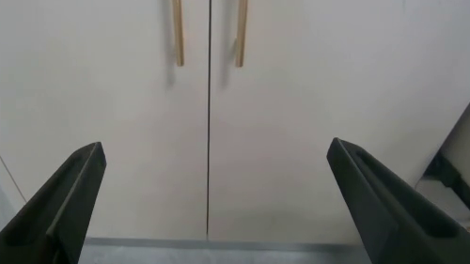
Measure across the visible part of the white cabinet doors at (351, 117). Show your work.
Actual size: about 39.7 cm
Endpoints: (211, 117), (459, 117)
Size in the image = 459 - 211 = 248 px
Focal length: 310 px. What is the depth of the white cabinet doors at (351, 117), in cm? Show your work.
Depth = focal length * actual size / size in the image = 310 * 39.7 / 248 = 49.6 cm
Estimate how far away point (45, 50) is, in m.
0.433
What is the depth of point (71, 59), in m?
0.440
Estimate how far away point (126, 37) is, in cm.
41.5
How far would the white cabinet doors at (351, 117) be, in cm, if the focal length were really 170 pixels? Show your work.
Depth = focal length * actual size / size in the image = 170 * 39.7 / 248 = 27.2 cm
